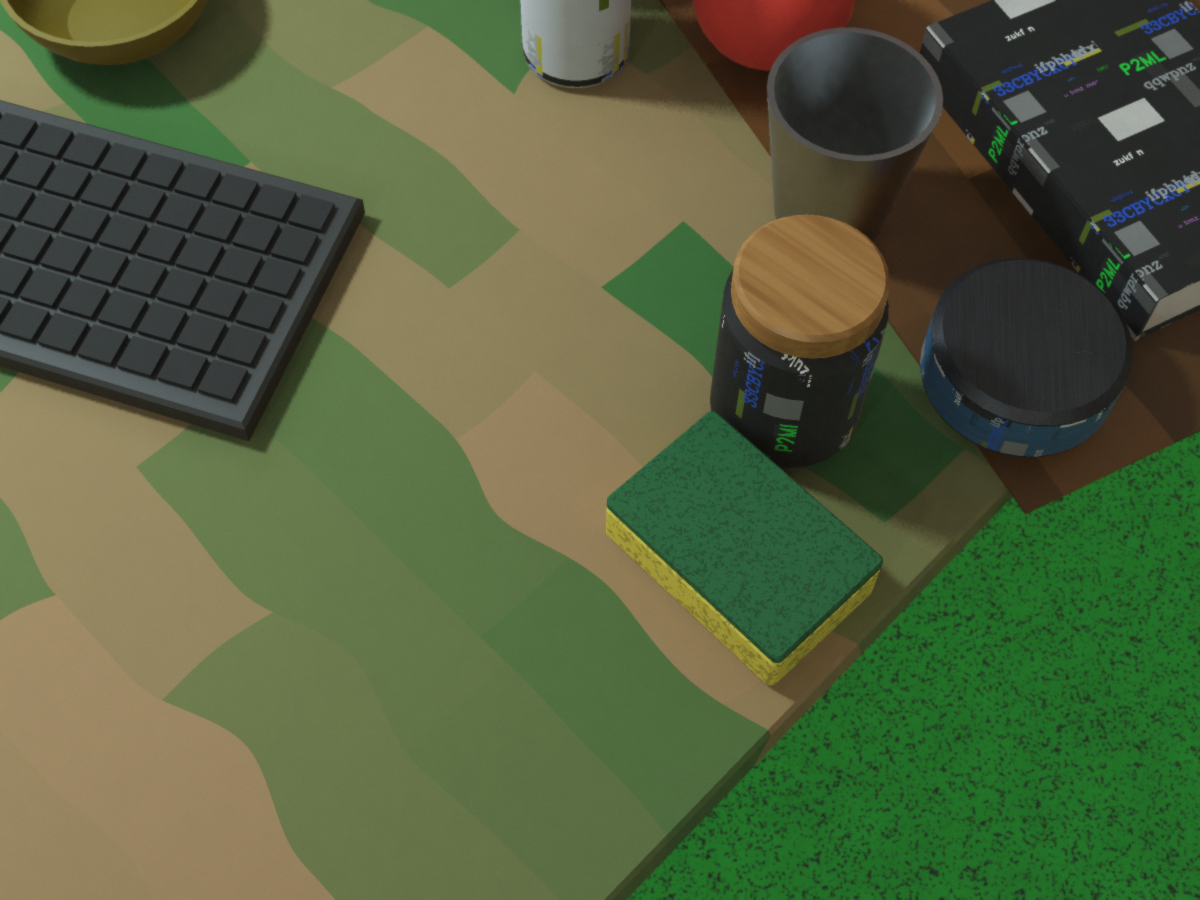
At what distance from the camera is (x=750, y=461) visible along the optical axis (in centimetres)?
65.0

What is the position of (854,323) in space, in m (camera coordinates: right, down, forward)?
(0.096, -0.047, 0.600)

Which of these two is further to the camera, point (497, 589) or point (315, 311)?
point (315, 311)

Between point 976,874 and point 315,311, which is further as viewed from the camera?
point 976,874

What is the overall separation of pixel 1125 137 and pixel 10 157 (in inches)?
20.26

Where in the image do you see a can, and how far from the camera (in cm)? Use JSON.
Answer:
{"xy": [1025, 357], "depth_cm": 66.8}

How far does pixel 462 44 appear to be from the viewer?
0.80 meters

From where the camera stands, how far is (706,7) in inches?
29.71

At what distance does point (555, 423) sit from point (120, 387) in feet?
0.61

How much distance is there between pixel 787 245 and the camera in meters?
0.62

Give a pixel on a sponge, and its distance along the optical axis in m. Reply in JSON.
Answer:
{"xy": [742, 546], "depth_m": 0.631}

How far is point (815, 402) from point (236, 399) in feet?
0.81

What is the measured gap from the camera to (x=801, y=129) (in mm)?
734

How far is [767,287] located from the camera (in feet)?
1.99

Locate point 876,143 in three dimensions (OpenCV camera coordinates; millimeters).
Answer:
(127, -141, 736)

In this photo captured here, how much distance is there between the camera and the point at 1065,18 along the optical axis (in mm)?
768

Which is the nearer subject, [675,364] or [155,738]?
[155,738]

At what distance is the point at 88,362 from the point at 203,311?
0.05 metres

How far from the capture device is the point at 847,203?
0.69 m
